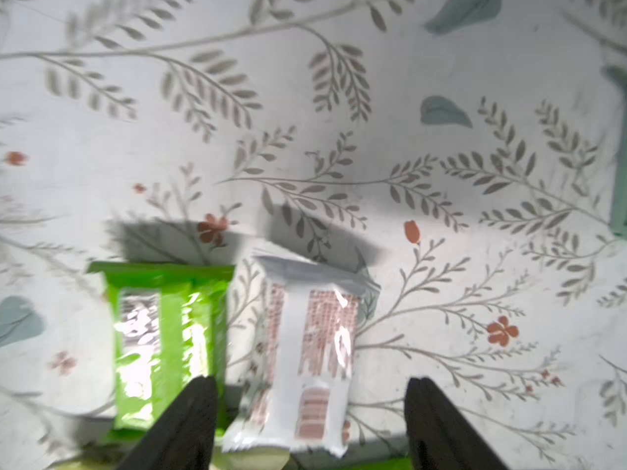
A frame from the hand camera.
How far from the white packet at (305, 340) is the green packet at (161, 340)? In m, please. Answer: 0.057 meters
Tell me the distance between the spot at (88, 20) and the spot at (220, 95). In m, please. Answer: 0.056 meters
Estimate depth: the spot at (88, 20). In m, please. Answer: 0.122 meters
Tell me how far into the scene the spot at (395, 284) sits, measured from the camera. In m, please. Answer: 0.154 meters
In this image, is the white packet at (305, 340) over 0.2 meters away from the camera? Answer: no
Length of the straight line joining the spot at (395, 284) and the spot at (91, 371)? In m, please. Answer: 0.142 meters
0.27 meters: is the green packet at (161, 340) farther than that from the camera? Answer: no
Find the distance between the spot at (220, 95) and the camera. In m, please. Answer: 0.131 meters
